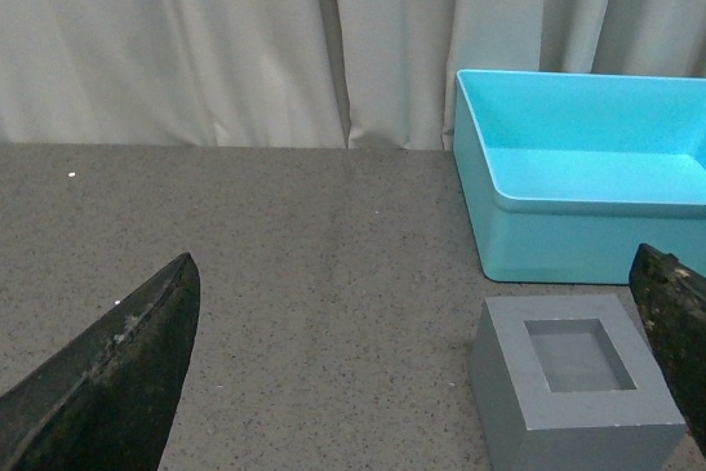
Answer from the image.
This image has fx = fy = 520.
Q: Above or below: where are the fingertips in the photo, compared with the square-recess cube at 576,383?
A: above
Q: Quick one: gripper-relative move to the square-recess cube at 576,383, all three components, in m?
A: 0.121 m right, then 0.198 m down, then 0.124 m forward
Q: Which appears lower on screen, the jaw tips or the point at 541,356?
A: the point at 541,356
